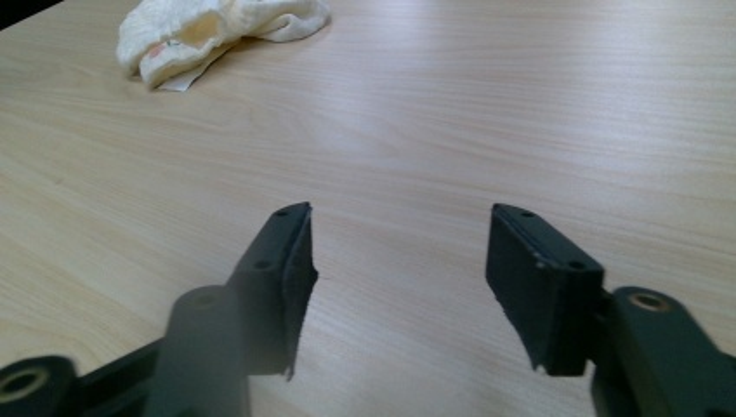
### Which has the lower depth value, the cloth at [209, 30] or point [46, 273]? Reply in plain English.
It looks like point [46, 273] is nearer.

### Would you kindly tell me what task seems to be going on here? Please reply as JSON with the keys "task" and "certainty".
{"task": "possibly handling or folding a crumpled cloth on a table", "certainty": "low, as the gripper is open and not touching anything"}

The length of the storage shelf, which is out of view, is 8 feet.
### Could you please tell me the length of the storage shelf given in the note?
8 feet

### What is the depth value of point [650, 341]? A rough figure will do. Reply in plain English.
Estimated at 57mm.

### i need the depth for point [42, 277]
A rough figure will do. Reply in plain English.
About 191mm.

### Which one is more distant from the lens: point [334, 174] or point [210, 296]? Reply in plain English.
Point [334, 174], it's more distant.

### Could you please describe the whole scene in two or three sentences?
The photo looks down at a light wood-grain tabletop, with the two dark fingers of an open gripper reaching in from the bottom. A crumpled whitish cloth lies near the top left, and the rest of the visible table is clear.

